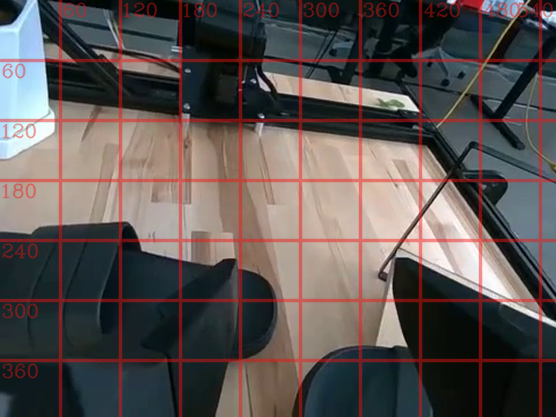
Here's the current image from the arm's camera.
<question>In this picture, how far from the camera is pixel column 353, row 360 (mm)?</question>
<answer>~260 mm.</answer>
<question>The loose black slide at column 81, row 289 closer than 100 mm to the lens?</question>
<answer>No.</answer>
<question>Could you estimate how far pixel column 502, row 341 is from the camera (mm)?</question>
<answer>~60 mm.</answer>
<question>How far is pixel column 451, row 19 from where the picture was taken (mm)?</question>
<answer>~3293 mm.</answer>
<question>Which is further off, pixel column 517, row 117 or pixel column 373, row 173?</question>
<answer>Pixel column 517, row 117.</answer>
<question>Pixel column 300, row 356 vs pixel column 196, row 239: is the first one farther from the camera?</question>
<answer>No.</answer>
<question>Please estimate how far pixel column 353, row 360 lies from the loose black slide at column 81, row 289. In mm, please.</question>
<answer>~196 mm.</answer>
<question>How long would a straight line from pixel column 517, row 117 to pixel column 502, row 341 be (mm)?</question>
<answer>~4322 mm.</answer>
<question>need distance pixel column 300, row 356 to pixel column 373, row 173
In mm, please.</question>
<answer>~326 mm.</answer>
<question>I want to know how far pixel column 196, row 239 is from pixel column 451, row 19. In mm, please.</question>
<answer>~3745 mm.</answer>
